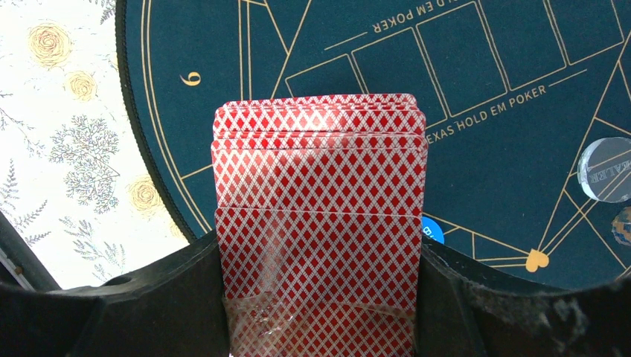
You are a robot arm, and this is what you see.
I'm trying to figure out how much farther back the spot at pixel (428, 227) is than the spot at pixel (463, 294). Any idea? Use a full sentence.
In this image, the spot at pixel (428, 227) is behind the spot at pixel (463, 294) by roughly 22.9 centimetres.

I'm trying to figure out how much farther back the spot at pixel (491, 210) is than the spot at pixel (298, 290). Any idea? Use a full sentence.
In this image, the spot at pixel (491, 210) is behind the spot at pixel (298, 290) by roughly 20.4 centimetres.

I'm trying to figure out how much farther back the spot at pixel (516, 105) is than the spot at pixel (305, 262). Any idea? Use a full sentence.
In this image, the spot at pixel (516, 105) is behind the spot at pixel (305, 262) by roughly 20.0 centimetres.

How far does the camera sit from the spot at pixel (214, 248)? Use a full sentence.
Seen from the camera, the spot at pixel (214, 248) lies at a depth of 10.2 centimetres.

